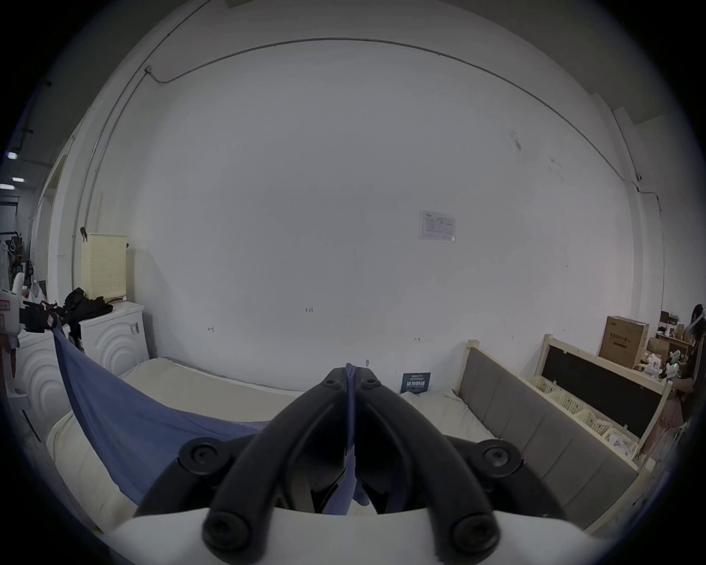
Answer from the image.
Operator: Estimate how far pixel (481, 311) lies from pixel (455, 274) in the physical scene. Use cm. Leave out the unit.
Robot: 30.1
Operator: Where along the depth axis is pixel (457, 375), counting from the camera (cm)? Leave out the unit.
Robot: 112.2
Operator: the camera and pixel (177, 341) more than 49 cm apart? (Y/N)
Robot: Y.
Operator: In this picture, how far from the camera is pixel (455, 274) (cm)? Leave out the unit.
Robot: 109.4
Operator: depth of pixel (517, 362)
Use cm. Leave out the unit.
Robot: 114.6
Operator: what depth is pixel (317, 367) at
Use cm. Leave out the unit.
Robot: 111.8
